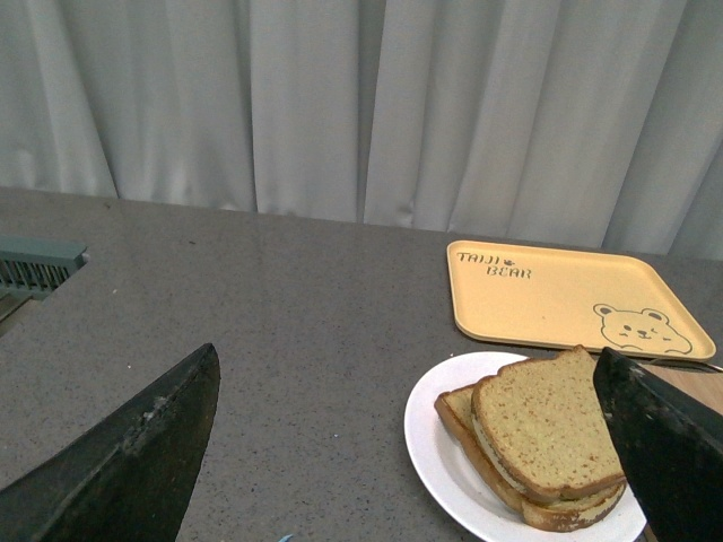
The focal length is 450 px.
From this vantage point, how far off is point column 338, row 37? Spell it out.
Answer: Sixty-one centimetres
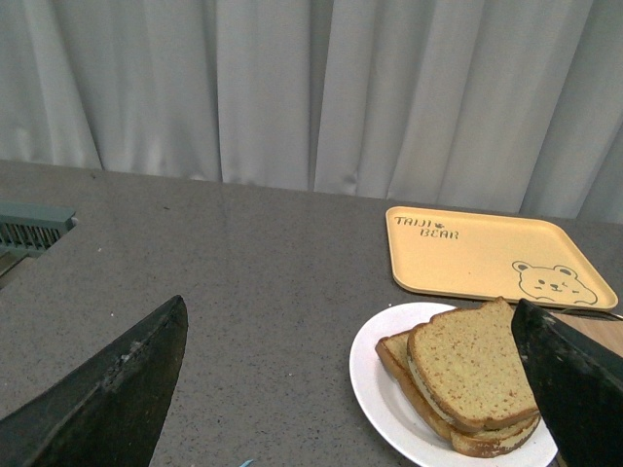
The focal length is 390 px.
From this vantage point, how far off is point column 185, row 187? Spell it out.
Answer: Seventy-six centimetres
